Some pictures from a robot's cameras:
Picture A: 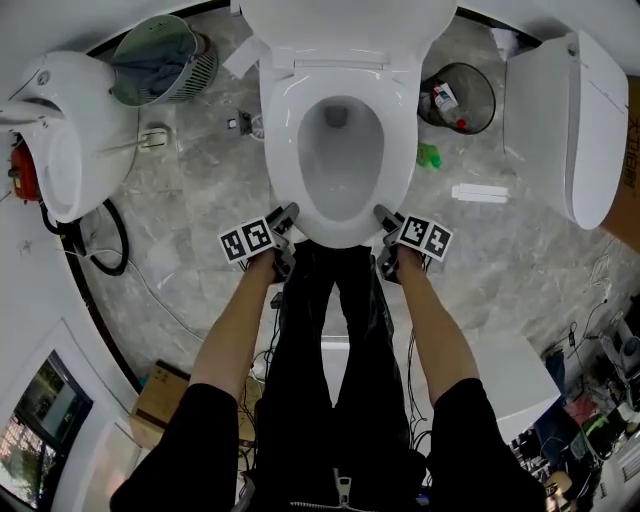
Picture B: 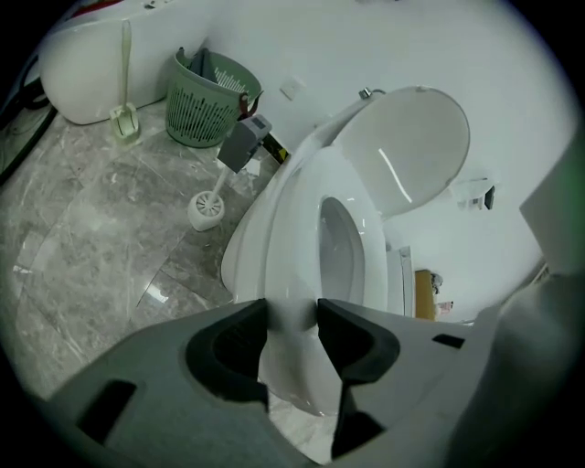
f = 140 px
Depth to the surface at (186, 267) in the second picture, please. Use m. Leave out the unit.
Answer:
0.384
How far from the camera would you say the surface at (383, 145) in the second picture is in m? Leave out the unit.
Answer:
0.294
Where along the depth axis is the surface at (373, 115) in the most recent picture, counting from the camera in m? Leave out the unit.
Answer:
0.248
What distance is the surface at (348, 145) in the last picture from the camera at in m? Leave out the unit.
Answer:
0.312
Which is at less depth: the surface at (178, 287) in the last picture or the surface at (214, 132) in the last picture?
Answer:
surface at (178, 287) in the last picture
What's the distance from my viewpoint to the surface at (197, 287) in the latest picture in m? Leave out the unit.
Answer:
0.393
